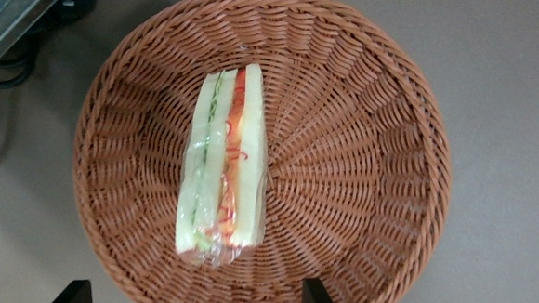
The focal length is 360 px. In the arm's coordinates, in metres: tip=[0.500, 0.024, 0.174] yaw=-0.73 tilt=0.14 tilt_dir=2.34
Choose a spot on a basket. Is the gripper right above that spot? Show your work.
Basket: at (361, 173)
Spot straight below the gripper: (234, 247)
Offset right in the image ≈ 0.091 m
Offset up in the image ≈ 0.025 m
Image right, in the arm's axes = (cos(yaw), sin(yaw)) = (cos(-0.73), sin(-0.73)) = (0.745, -0.667)
Image up, in the arm's axes = (-sin(yaw), cos(yaw)) = (0.667, 0.745)
Move = offset right · image right + offset up · image up = 0.091 · (0.745, -0.667) + 0.025 · (0.667, 0.745) = (0.084, -0.042) m
Target = tip + move = (0.500, 0.024) + (0.084, -0.042) = (0.584, -0.018) m
Length of the move = √(0.084² + (-0.042)²) = 0.094 m
Lined up (within 0.02 m)? 0.094 ≥ 0.02, so no
